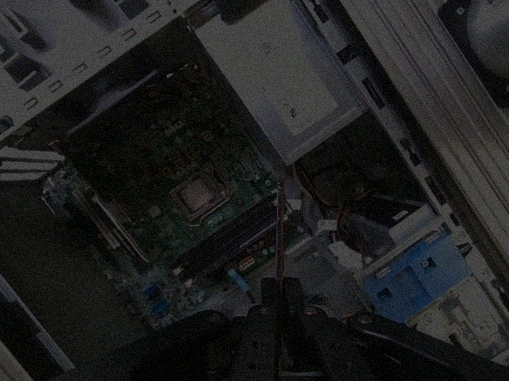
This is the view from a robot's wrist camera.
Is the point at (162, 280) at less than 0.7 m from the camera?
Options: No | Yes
Yes
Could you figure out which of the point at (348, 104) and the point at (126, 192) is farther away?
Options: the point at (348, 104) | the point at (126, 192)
the point at (126, 192)
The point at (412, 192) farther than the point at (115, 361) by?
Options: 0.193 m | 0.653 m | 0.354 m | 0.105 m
0.193 m
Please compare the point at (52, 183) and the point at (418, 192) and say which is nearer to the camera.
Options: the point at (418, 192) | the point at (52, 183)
the point at (418, 192)
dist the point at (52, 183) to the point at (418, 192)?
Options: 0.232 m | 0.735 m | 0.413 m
0.413 m
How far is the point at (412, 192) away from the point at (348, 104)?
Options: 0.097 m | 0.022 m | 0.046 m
0.097 m
